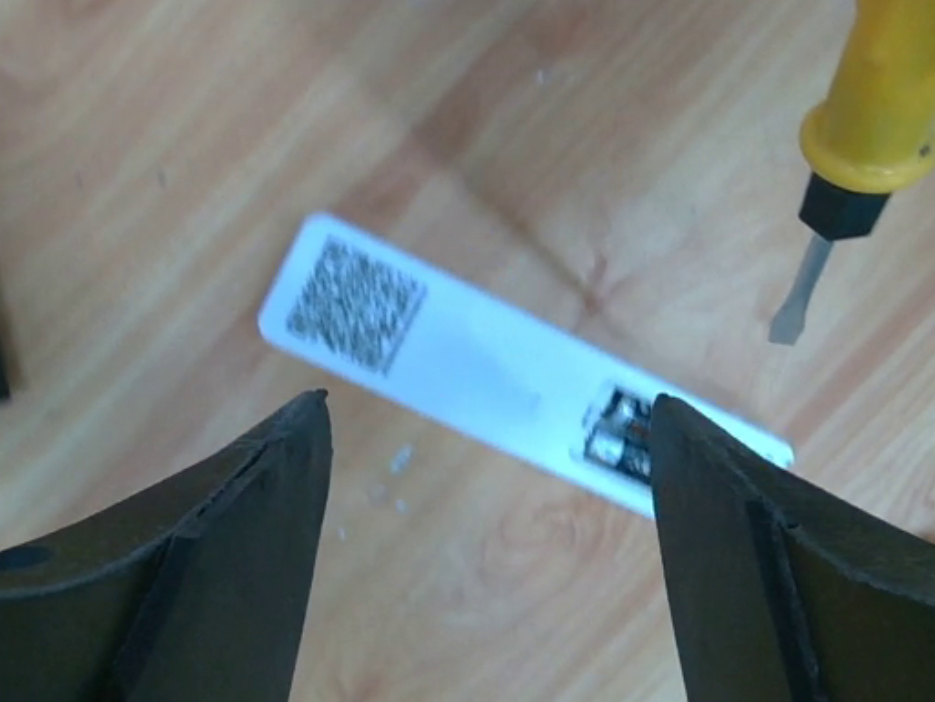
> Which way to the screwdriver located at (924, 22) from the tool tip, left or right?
right
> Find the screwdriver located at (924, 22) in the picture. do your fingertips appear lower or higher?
lower
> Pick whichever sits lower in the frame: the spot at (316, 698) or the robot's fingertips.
the spot at (316, 698)
